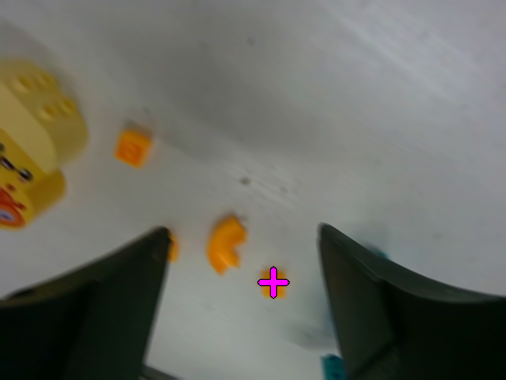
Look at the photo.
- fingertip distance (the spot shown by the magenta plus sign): 9 centimeters
